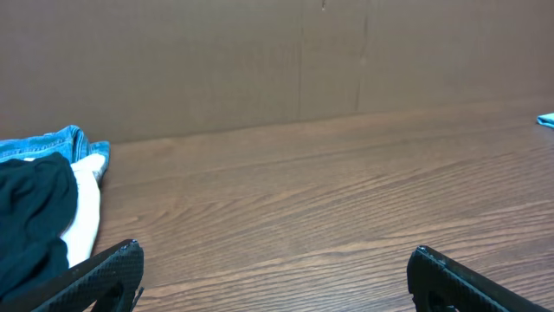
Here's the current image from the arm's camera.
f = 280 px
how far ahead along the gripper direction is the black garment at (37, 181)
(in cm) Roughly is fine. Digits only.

24

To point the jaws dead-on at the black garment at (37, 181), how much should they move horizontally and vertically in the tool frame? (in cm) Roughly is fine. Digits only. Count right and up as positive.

(-31, -12)

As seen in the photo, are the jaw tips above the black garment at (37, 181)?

no

